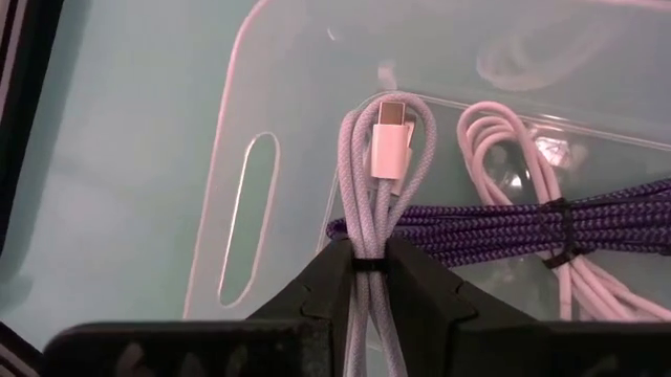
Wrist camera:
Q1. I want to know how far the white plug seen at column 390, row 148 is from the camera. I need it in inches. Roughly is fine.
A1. 4 in.

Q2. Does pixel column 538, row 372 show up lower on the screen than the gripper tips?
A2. Yes.

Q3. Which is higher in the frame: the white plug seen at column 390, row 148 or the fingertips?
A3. The white plug seen at column 390, row 148.

